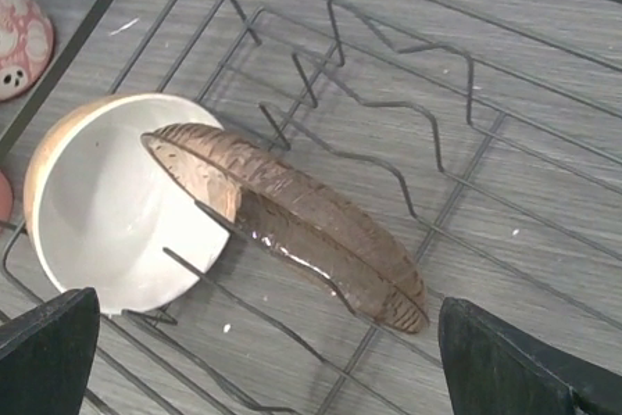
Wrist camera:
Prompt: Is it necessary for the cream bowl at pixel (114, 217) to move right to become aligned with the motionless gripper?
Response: Yes

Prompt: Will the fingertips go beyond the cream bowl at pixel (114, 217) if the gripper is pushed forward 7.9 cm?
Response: No

